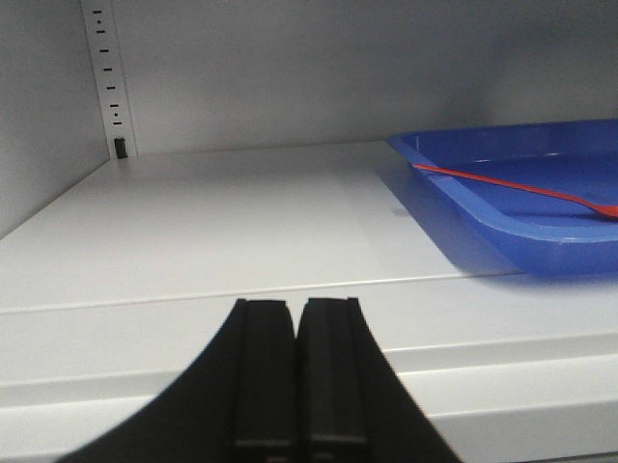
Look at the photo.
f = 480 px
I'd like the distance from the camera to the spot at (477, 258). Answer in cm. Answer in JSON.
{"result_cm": 26.4}
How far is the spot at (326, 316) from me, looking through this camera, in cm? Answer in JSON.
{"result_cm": 10.7}
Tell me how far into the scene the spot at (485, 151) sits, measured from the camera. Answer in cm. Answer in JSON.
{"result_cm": 43.9}
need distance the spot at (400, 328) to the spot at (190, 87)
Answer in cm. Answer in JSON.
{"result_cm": 42.7}
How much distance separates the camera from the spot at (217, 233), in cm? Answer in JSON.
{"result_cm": 31.9}
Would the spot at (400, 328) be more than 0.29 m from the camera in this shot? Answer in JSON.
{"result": false}
